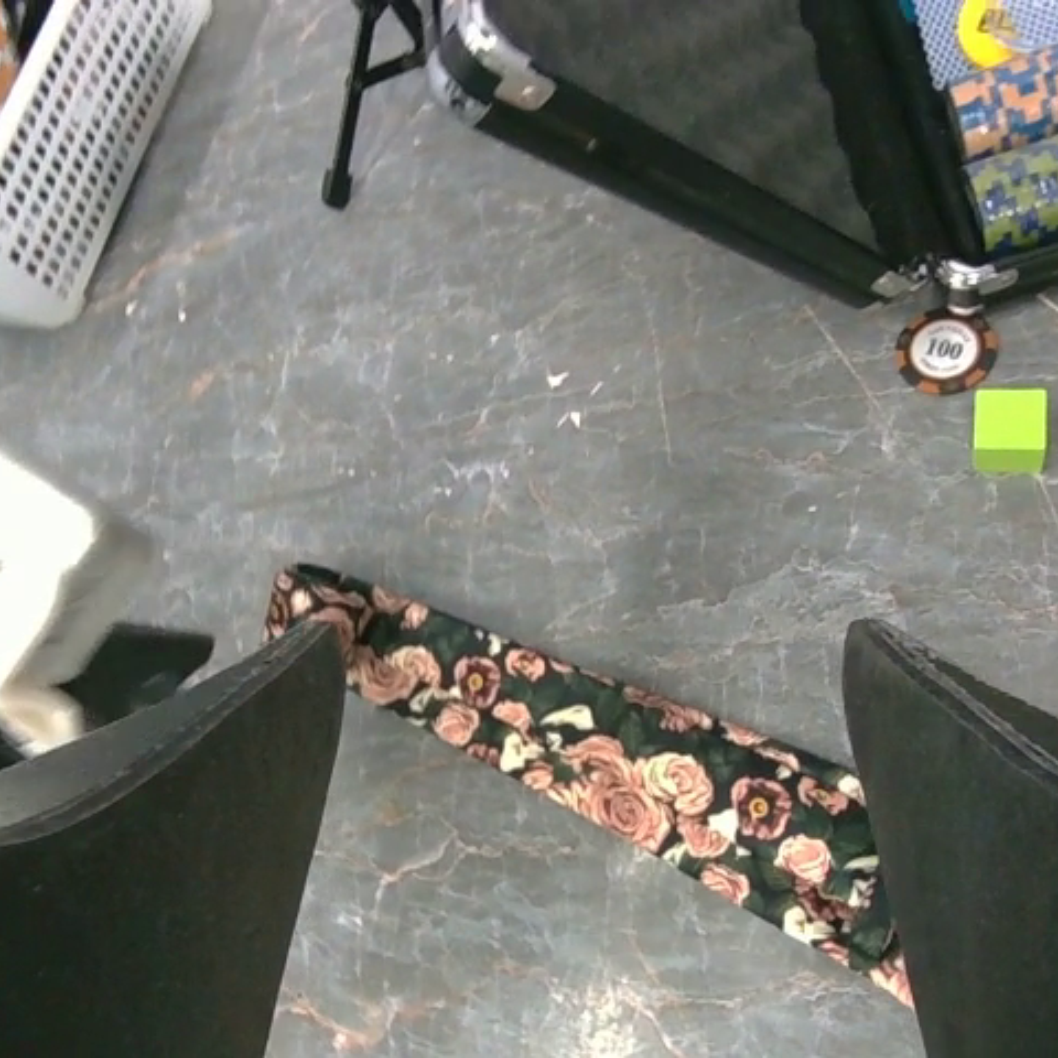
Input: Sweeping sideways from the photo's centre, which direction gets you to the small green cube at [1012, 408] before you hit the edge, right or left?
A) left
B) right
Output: B) right
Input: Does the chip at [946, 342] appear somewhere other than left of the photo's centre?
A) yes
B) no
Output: A) yes
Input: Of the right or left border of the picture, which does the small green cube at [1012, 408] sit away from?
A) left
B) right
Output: A) left
